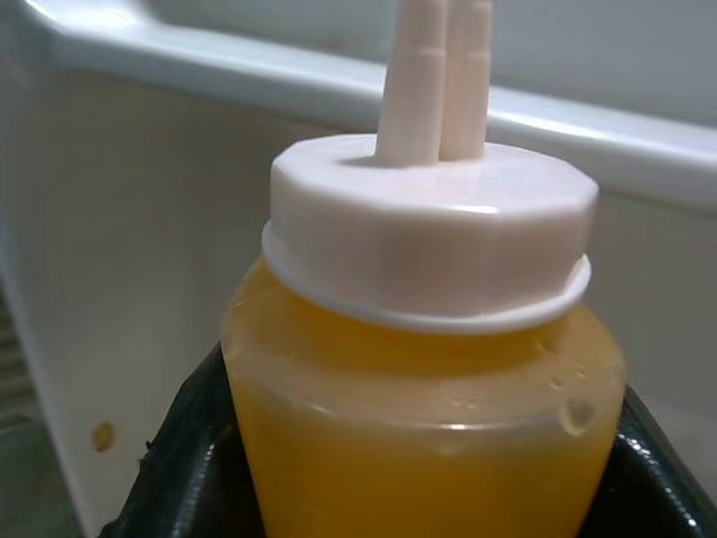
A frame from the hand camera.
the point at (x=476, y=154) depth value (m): 0.06
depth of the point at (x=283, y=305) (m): 0.06
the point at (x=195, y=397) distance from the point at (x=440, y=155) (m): 0.05
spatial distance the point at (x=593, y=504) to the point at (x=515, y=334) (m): 0.03
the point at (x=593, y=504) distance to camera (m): 0.06
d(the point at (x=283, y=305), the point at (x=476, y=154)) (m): 0.03
